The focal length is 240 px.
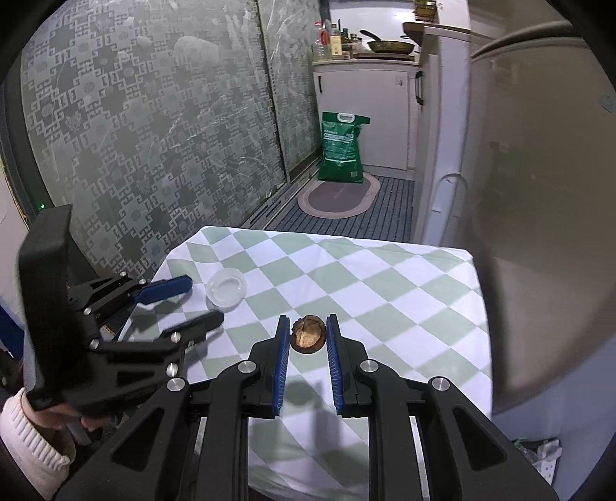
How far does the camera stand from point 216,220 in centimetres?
75.2

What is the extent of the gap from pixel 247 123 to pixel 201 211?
0.382 metres

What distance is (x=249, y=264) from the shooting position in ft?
0.780

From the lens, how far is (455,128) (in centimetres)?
34.5

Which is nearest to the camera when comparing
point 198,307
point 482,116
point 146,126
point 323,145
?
point 198,307

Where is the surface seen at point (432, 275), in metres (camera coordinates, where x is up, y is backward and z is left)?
(-0.014, -0.188, -0.109)

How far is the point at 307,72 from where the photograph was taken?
3.573 ft

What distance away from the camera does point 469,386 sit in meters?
0.112

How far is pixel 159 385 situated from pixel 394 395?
0.399 feet

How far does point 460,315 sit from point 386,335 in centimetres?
6.3

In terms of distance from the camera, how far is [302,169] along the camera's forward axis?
128.1 centimetres

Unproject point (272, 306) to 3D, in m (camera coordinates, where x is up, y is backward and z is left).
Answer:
(-0.040, -0.199, 0.031)

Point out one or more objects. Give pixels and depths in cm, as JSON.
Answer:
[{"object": "shallow translucent plastic dish", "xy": [227, 287], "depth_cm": 22.2}, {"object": "checked tablecloth", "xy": [385, 293], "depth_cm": 18.7}]

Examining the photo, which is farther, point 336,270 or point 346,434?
point 336,270

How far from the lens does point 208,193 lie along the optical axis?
688 mm

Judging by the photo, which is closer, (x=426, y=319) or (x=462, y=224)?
(x=426, y=319)

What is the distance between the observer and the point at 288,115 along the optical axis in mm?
1049

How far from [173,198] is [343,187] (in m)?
0.953
